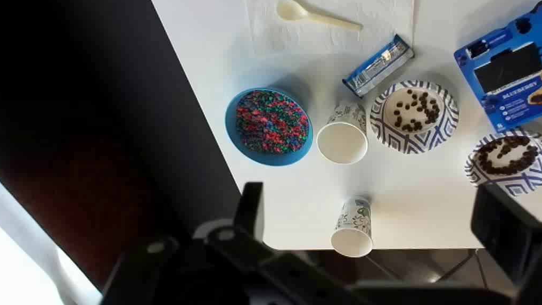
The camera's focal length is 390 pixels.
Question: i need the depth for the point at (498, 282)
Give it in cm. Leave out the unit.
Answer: 165.4

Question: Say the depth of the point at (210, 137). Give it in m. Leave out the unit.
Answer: 1.279

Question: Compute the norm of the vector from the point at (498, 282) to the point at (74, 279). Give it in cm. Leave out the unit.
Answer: 164.7

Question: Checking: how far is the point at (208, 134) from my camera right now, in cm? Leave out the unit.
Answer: 127.4

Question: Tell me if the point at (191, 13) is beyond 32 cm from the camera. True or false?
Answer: true

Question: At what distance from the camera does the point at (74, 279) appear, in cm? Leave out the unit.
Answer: 109.4

